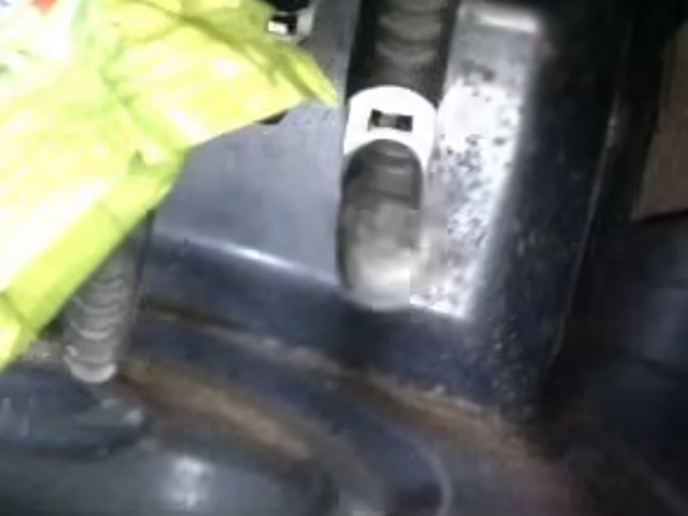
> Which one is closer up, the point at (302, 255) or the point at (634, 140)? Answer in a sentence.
Comparing the point at (302, 255) and the point at (634, 140), the smaller distance from the camera belongs to the point at (634, 140).
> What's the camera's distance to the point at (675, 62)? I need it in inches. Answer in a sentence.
The range from the camera to the point at (675, 62) is 10.2 in.
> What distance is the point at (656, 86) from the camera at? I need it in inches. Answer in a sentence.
The point at (656, 86) has a depth from the camera of 11.0 in.
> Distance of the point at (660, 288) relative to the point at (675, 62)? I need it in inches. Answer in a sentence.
The direct distance between the point at (675, 62) and the point at (660, 288) works out to 3.0 in.
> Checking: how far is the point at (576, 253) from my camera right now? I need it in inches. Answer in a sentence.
In this image, the depth of the point at (576, 253) is roughly 13.6 in.
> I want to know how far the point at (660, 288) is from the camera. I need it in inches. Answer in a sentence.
In this image, the depth of the point at (660, 288) is roughly 9.0 in.
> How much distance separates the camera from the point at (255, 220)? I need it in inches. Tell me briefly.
The depth of the point at (255, 220) is 14.4 in.
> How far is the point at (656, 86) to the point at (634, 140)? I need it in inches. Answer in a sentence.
The distance from the point at (656, 86) to the point at (634, 140) is 1.0 in.
